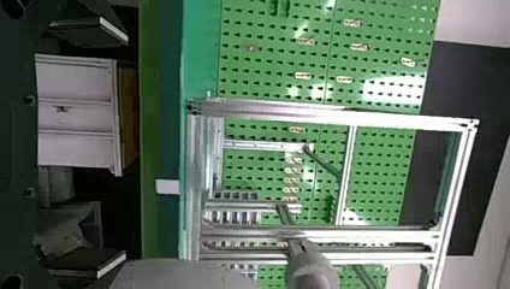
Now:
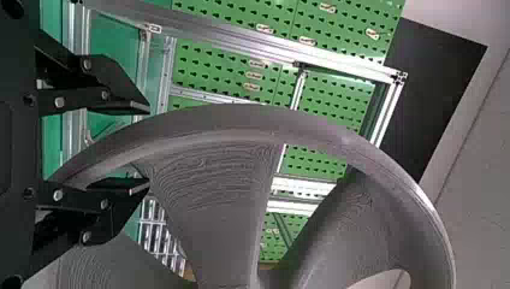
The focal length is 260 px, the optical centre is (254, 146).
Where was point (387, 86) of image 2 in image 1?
[458, 134]
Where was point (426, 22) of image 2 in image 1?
[461, 40]
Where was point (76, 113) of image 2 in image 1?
[196, 198]
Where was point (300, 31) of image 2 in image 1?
[336, 72]
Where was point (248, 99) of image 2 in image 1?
[295, 141]
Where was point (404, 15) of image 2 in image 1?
[437, 37]
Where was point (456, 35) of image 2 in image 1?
[498, 46]
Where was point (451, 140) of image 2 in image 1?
out of view
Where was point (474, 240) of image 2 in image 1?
out of view
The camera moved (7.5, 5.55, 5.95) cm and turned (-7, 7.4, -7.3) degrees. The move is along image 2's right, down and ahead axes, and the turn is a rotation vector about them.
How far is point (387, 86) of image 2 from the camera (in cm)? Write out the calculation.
In image 1: (458, 134)
Lens distortion: small
With the camera's turn undone = (458, 134) rotated by (7, -7.4, 7.3) degrees = (411, 126)
Shift in y = 126 - 86 = 40 px
Pixels from centre = 126 - 146 = -20 px
Depth = (focal length · move down - pixels from centre · move ahead) / shift = (260 · 5.55 - (-20) · 5.95) / 40 = (1443 - (-119)) / 40 = 1562 / 40 = 39.0 cm
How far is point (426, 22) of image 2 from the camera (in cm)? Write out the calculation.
In image 1: (461, 40)
Lens distortion: small
With the camera's turn undone = (461, 40) rotated by (7, -7.4, 7.3) degrees = (432, 38)
Shift in y = 38 - 22 = 16 px
Pixels from centre = 38 - 146 = -108 px
Depth = (focal length · move down - pixels from centre · move ahead) / shift = (260 · 5.55 - (-108) · 5.95) / 16 = (1443 - (-642.6)) / 16 = 2085.6 / 16 = 130.3 cm
